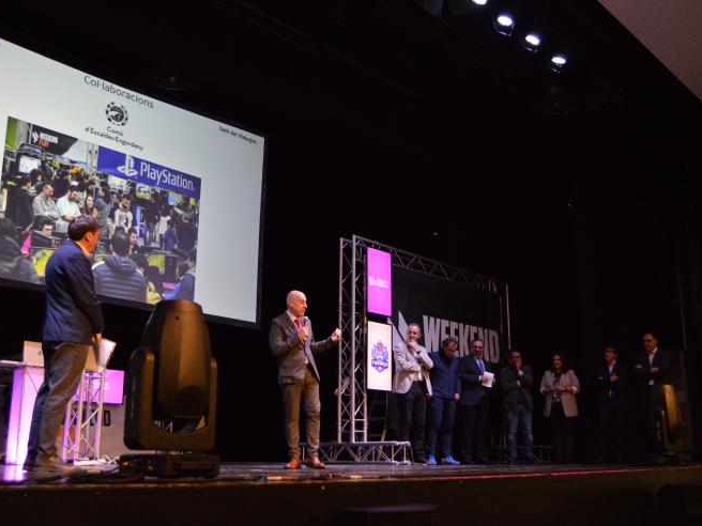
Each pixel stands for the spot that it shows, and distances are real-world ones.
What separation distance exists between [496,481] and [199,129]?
5.19 metres

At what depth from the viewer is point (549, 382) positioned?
30.8 feet

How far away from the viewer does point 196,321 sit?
219cm

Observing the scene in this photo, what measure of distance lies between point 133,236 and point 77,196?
0.59 m

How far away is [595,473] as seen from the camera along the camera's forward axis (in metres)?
3.28

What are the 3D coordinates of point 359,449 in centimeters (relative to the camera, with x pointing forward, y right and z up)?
(806, 9, -208)

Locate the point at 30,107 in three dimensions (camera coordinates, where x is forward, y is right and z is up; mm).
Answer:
(5762, -2552, 1240)

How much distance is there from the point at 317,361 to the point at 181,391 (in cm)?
731

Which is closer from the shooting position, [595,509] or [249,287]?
[595,509]

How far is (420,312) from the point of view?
9105 millimetres

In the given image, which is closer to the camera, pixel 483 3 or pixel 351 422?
pixel 483 3

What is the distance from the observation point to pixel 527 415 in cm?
906

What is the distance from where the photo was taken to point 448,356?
27.3 ft

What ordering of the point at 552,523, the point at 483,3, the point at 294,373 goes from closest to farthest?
1. the point at 552,523
2. the point at 294,373
3. the point at 483,3

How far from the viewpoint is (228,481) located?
1908mm

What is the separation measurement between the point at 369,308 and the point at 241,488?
21.1ft

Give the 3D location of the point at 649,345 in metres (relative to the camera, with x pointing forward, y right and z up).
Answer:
(8.55, 3.51, -0.98)

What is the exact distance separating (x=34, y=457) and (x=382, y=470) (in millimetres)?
1940

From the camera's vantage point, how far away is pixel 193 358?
84.3 inches

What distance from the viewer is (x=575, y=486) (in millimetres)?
3120

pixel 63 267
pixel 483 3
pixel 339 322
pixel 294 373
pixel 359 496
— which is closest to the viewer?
pixel 359 496

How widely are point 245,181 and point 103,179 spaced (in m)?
1.56

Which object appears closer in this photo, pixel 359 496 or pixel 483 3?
pixel 359 496
